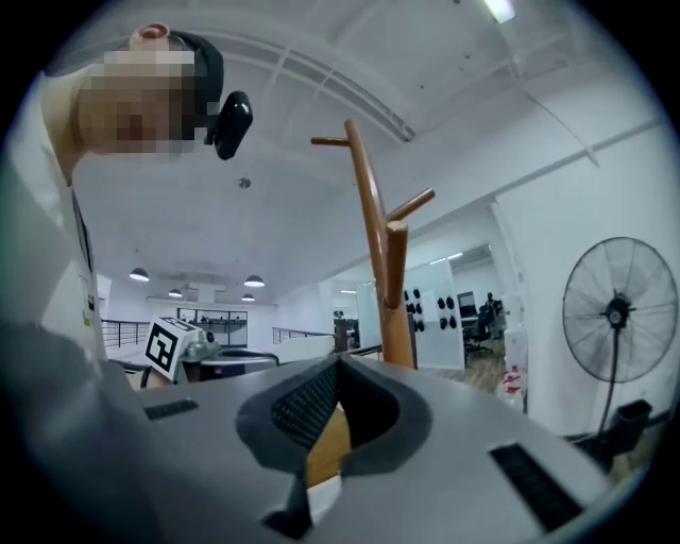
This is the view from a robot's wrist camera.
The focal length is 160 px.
Along the viewing direction, how far away is the point at (248, 205)?
(a) 9.2 feet
(b) 14.9 feet
Answer:
a
Along the viewing direction, how far away is the point at (285, 177)?
(a) 16.1 feet
(b) 32.8 feet
(c) 7.9 feet
(d) 66.9 feet
Answer:
c
Along the viewing direction, how far away is the point at (268, 302)?
(a) 19.5 feet
(b) 11.9 feet
(c) 7.3 feet
(d) 31.9 feet
Answer:
a
Along the viewing direction, how far away is the point at (301, 198)?
(a) 6.0 feet
(b) 9.5 feet
Answer:
b
Along the viewing direction, how far away is the point at (439, 291)?
(a) 5.8 feet
(b) 10.4 feet
Answer:
b
Along the viewing direction, how far away is the point at (415, 283)?
(a) 5.2 feet
(b) 18.4 feet
(c) 8.0 feet
(d) 12.1 feet
Answer:
d
Work out how far the point at (207, 326) is from the camera's viewpoint.
(a) 16.5 feet
(b) 11.8 feet
Answer:
a
How far would I have to move to get from the point at (301, 198) to the point at (248, 205) in a straight line?
(a) 3.6 feet
(b) 7.4 feet
Answer:
a
